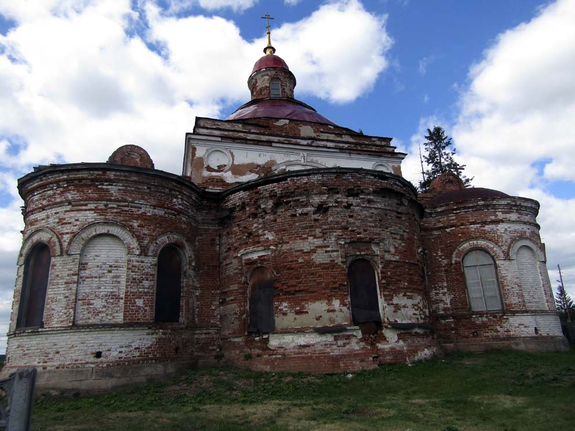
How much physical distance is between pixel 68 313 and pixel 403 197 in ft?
28.8

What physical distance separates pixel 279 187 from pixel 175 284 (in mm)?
3687

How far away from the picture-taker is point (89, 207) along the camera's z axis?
34.0 ft

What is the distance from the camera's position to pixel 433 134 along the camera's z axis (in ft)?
121

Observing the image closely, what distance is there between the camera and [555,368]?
9.85 metres

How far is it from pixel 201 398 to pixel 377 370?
3821mm

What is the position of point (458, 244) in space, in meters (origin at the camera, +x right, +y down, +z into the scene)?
(5.76, 0.97, 14.45)

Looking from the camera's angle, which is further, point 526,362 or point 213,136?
point 213,136

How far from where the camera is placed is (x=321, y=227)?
10602 millimetres

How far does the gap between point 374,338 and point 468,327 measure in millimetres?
5349

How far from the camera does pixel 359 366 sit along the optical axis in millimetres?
9508

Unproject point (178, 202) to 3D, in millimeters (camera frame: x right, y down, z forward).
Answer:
(-2942, -353, 11586)

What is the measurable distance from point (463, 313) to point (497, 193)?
4.37 metres

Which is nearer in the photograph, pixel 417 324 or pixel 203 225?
pixel 417 324

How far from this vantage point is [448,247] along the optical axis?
14.6 metres

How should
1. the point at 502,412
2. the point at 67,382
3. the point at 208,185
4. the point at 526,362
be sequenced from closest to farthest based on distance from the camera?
the point at 502,412 → the point at 67,382 → the point at 526,362 → the point at 208,185

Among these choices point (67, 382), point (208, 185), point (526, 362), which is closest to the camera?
point (67, 382)

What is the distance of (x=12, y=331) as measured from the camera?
10.3 meters

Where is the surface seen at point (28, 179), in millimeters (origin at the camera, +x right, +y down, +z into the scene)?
(-6667, -916, 11000)

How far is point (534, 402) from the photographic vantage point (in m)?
7.11

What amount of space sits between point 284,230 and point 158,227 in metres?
3.21

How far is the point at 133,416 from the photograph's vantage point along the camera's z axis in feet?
23.5

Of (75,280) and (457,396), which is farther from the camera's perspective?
(75,280)
